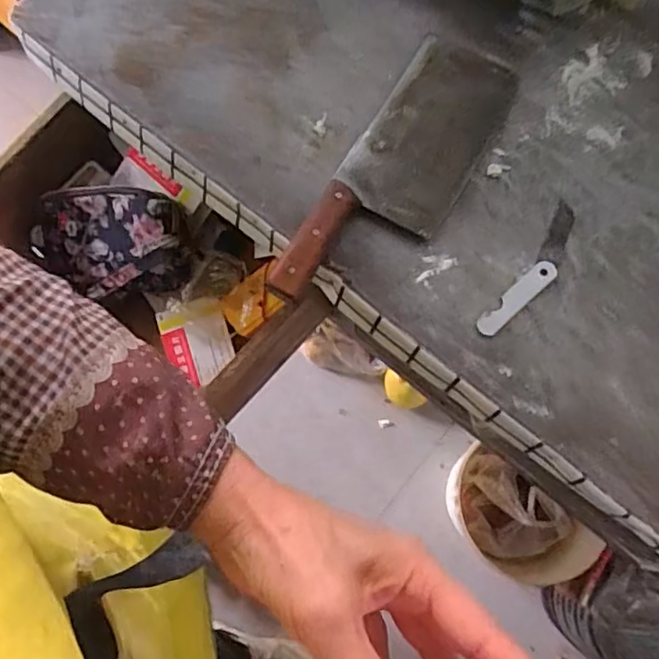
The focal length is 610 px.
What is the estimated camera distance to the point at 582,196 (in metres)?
0.55

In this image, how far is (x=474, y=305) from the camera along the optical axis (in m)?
0.52

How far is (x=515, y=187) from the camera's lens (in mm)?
551

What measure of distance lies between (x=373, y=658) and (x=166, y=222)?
1.743ft

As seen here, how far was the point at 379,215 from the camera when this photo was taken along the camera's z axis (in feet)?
1.77

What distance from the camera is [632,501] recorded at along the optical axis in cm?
47.7

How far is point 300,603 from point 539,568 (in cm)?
92.7

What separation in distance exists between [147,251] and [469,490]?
742mm

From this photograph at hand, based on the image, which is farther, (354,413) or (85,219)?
(354,413)

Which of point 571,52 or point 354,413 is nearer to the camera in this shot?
point 571,52

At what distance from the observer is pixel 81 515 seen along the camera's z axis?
50.7 centimetres

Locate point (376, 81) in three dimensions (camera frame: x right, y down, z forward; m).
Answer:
(0.045, -0.237, 0.583)

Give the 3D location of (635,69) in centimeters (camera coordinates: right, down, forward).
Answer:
(29.0, -24.7, 58.0)

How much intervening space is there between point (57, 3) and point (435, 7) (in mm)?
377

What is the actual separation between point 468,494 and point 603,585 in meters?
0.26

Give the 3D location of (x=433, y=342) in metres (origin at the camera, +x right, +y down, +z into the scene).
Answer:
(0.087, 0.011, 0.512)

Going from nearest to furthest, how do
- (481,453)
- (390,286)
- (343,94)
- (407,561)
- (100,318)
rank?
1. (407,561)
2. (100,318)
3. (390,286)
4. (343,94)
5. (481,453)

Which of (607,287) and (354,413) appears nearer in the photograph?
(607,287)

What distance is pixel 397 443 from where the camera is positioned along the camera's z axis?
130.6 cm

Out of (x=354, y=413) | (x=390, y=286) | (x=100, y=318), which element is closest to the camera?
(x=100, y=318)

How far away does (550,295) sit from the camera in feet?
1.72

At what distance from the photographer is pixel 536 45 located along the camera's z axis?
58.5 cm

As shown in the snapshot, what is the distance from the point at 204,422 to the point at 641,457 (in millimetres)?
368
